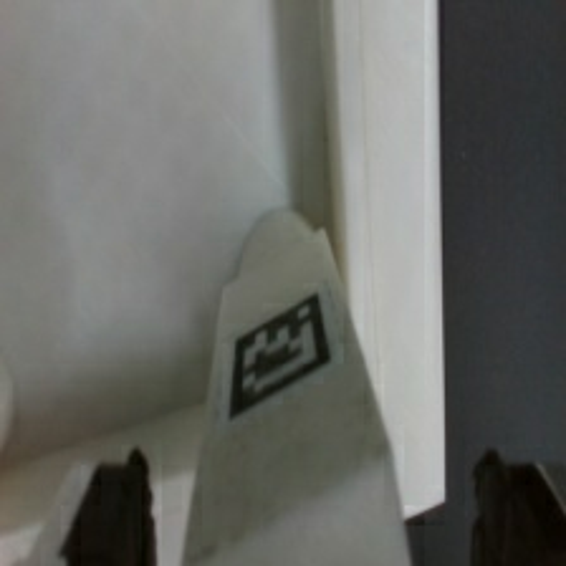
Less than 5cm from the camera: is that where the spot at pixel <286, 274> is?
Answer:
No.
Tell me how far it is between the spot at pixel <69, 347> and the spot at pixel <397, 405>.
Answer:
113mm.
